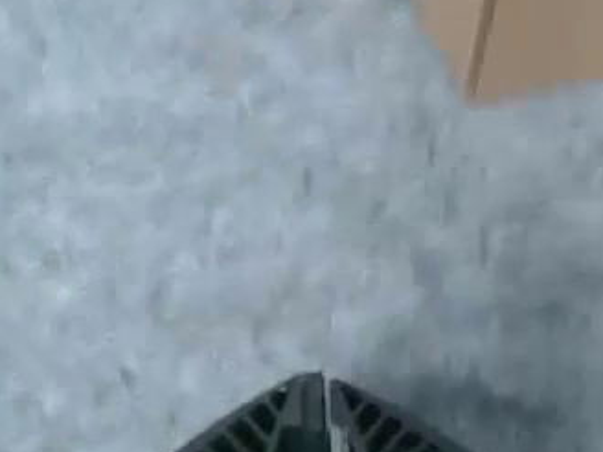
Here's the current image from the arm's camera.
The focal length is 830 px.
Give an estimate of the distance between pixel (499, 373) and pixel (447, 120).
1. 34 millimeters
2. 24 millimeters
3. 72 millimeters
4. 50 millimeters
3. 72 millimeters
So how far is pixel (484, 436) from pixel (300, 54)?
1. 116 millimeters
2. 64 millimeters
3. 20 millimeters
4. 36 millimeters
1. 116 millimeters
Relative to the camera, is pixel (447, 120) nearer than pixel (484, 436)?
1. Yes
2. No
2. No
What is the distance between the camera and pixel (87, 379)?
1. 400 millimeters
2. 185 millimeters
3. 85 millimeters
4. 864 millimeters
2. 185 millimeters
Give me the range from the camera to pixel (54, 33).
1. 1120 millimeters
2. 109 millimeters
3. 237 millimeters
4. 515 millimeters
3. 237 millimeters
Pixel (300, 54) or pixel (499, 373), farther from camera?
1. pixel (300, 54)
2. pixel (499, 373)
1. pixel (300, 54)
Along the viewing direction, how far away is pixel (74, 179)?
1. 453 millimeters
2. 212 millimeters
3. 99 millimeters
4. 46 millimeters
2. 212 millimeters
